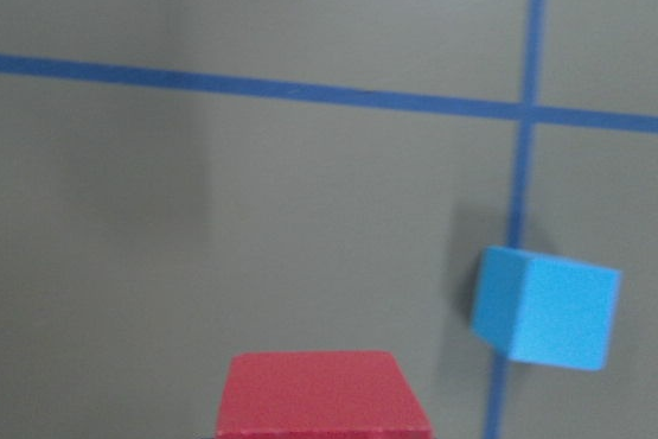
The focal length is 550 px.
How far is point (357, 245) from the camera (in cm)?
31.8
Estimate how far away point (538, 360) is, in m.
0.272
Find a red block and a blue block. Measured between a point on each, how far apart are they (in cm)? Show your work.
Red block: at (287, 400), depth ≈ 13.9 cm
Blue block: at (543, 307), depth ≈ 27.2 cm
Gap in the image plane ≈ 12.9 cm
Depth gap = 27.2 − 13.9 = 13.3 cm
Total distance = √(gap in the image plane² + depth gap²) = √(12.9² + 13.3²) = 18.5 cm
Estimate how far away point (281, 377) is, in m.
0.150
